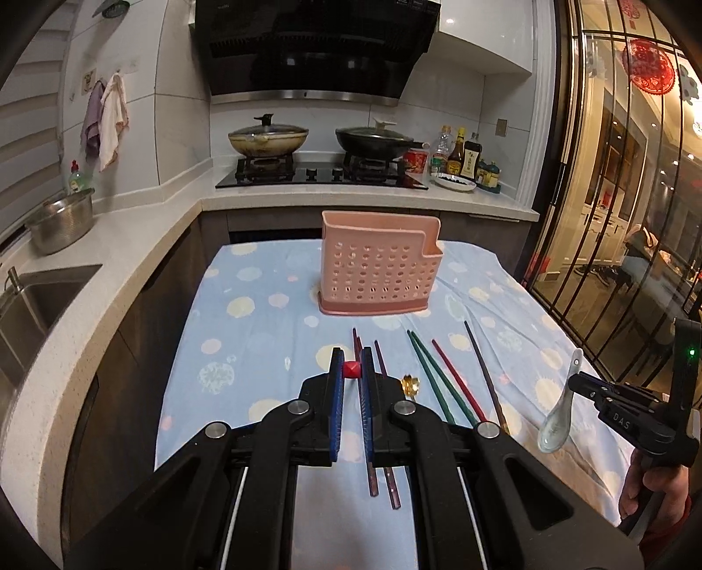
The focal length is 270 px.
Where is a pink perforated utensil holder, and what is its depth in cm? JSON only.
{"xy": [381, 262], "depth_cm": 37.6}
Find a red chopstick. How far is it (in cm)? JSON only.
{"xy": [459, 380], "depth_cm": 32.5}
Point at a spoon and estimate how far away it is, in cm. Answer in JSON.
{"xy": [554, 432], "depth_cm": 17.3}
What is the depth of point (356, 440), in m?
0.25
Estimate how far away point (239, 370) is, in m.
0.31
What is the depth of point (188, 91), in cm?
68.4
